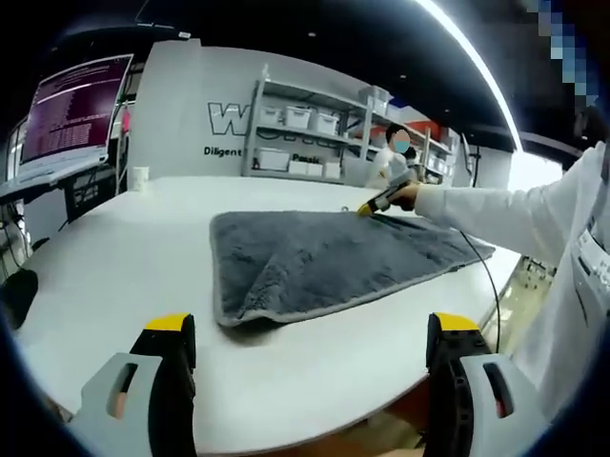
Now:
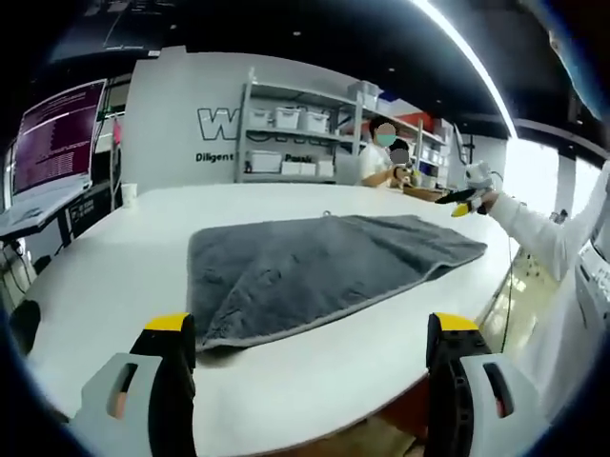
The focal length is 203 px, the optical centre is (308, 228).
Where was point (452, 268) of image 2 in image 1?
[465, 264]
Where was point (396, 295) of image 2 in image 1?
[422, 282]
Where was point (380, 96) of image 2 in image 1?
[390, 102]
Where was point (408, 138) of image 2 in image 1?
[415, 145]
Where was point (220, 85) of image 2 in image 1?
[233, 80]
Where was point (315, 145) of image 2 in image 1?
[323, 146]
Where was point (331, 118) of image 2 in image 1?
[340, 121]
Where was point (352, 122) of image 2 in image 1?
[361, 126]
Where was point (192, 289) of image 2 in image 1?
[218, 267]
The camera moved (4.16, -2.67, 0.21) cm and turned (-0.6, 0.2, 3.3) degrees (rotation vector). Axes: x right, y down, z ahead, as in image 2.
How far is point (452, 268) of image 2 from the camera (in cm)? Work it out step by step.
Match in image 1: (465, 264)
Lens distortion: too large to triangulate
Depth: about 31.7 cm
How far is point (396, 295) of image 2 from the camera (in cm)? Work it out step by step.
Match in image 1: (422, 282)
Lens distortion: too large to triangulate
Depth: about 24.2 cm
